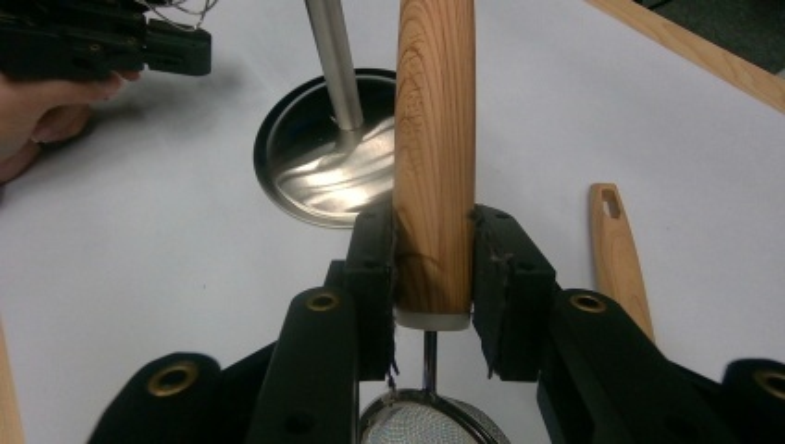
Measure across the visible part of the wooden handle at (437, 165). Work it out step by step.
True size ≈ 2.0 cm
Edge pixels: (396, 164), (473, 166)
Apparent size = √((473 - 396)² + (166 - 164)²) = 77 px
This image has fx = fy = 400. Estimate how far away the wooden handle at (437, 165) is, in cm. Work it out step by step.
Distance = focal length · true size / apparent size = 400 · 2.0 / 77 = 10.4 cm
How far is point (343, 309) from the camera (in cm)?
7.0
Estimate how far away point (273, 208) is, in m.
0.269
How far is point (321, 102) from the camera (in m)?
0.302
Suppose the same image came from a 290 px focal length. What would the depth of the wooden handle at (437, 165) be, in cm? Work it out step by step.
Distance = focal length · true size / apparent size = 290 · 2.0 / 77 = 7.5 cm
